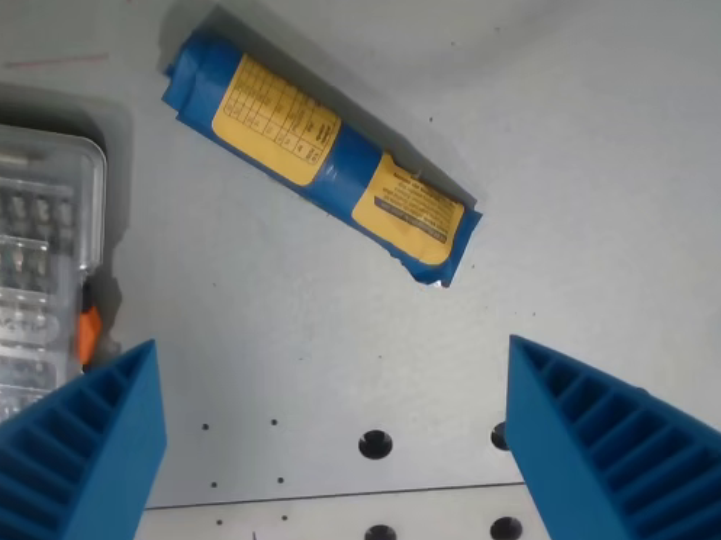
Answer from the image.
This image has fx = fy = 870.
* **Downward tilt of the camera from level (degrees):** 71
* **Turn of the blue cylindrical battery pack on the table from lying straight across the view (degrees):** 35
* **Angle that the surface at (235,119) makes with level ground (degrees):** 17
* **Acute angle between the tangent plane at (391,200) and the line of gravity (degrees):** 82
